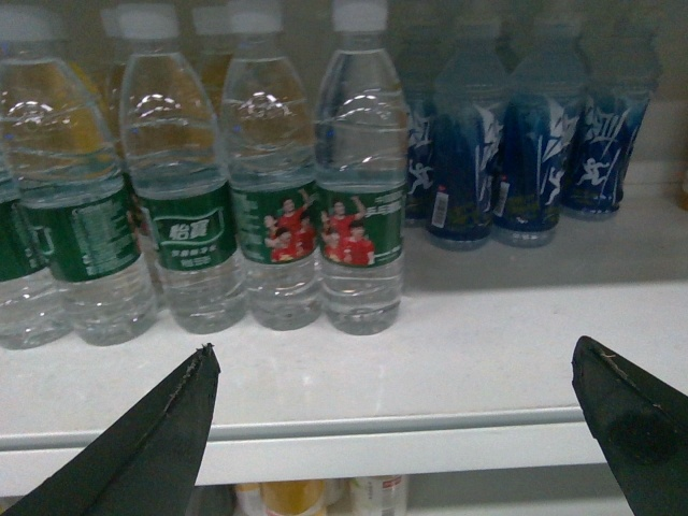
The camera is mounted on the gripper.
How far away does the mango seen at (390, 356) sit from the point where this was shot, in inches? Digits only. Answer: Not in view.
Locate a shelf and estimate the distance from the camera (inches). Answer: (324, 430), 10.5 in
